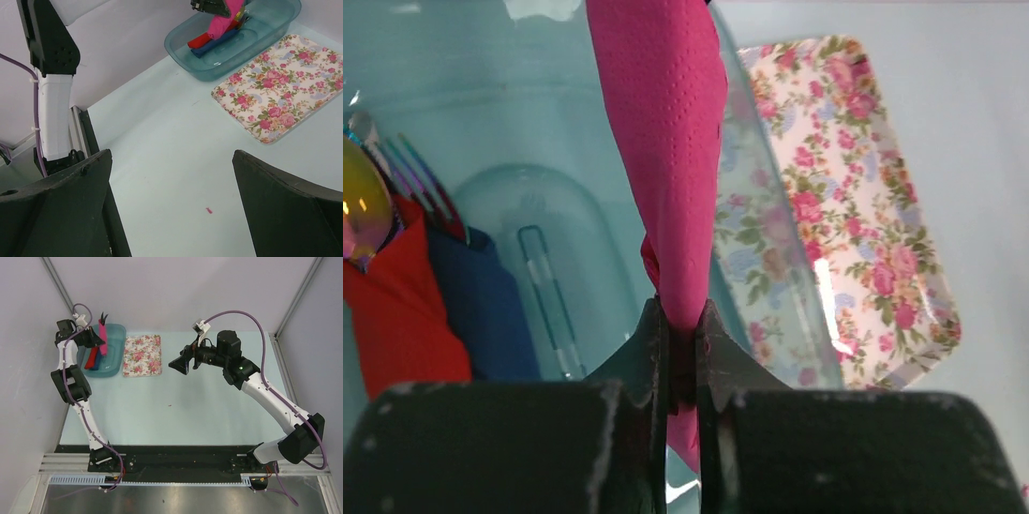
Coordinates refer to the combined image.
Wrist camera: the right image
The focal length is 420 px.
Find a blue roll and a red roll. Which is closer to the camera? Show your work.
Blue roll: pixel (477, 310), depth ~ 20.8 cm
Red roll: pixel (396, 310), depth ~ 18.5 cm
Depths: 18.5 < 20.8
Closer to the camera: red roll
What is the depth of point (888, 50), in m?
0.402
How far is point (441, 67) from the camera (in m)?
0.226
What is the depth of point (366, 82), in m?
0.212
